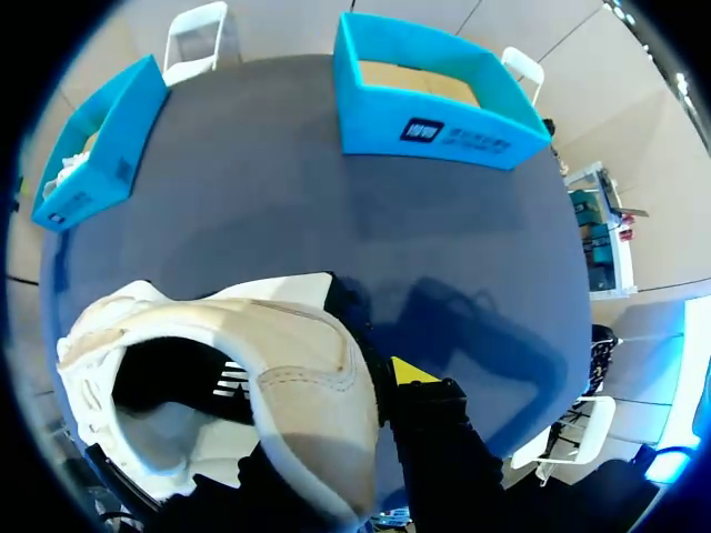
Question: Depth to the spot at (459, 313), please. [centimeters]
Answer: 34.1 cm

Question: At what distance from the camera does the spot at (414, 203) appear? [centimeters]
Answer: 34.7 cm

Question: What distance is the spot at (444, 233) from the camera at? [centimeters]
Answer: 35.3 cm

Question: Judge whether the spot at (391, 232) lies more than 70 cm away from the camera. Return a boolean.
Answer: false

